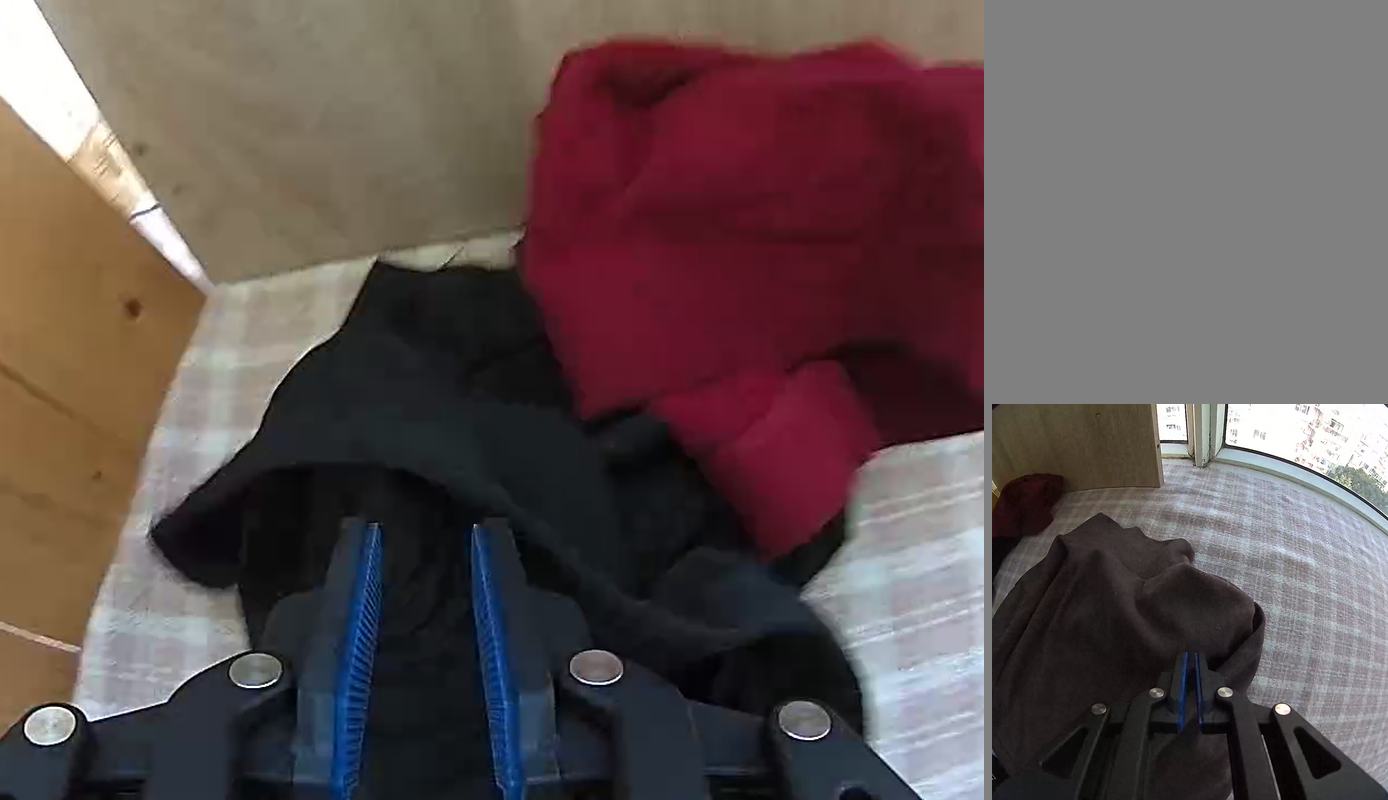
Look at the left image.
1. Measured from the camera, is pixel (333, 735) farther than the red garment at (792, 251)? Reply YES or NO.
NO
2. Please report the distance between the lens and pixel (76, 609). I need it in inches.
8.8 inches
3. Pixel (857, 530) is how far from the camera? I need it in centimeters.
19.3 centimeters
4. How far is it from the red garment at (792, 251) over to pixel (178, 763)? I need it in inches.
6.3 inches
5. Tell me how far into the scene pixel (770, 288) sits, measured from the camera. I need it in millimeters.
157 millimeters
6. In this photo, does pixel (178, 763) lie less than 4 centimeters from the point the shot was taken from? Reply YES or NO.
NO
